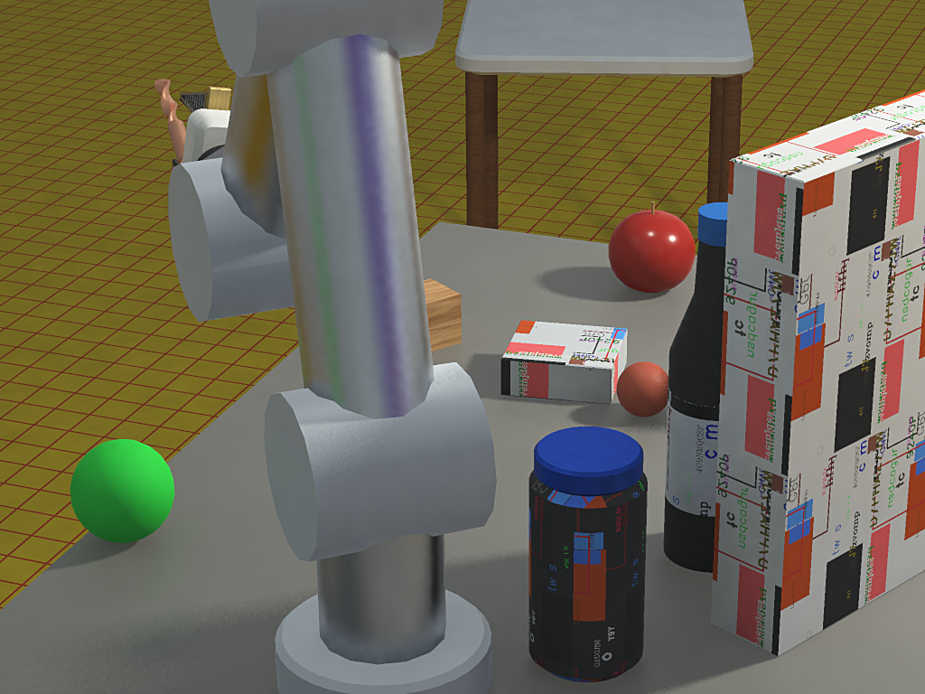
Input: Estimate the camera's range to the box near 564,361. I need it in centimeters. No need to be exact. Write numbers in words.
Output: One hundred sixty-two centimetres.
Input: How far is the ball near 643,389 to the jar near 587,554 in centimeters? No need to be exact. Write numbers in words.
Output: Thirty-five centimetres.
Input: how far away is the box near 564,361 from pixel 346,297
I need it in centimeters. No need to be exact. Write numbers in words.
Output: Forty-seven centimetres.
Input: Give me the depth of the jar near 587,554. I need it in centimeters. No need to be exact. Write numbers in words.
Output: One hundred twenty-four centimetres.
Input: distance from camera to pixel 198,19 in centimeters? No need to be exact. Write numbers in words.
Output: Five hundred sixteen centimetres.
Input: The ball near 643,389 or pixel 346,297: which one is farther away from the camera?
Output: The ball near 643,389.
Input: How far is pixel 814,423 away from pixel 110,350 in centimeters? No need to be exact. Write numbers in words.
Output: Two hundred thirty centimetres.
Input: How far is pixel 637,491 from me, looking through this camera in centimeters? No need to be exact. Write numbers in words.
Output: One hundred twenty-four centimetres.
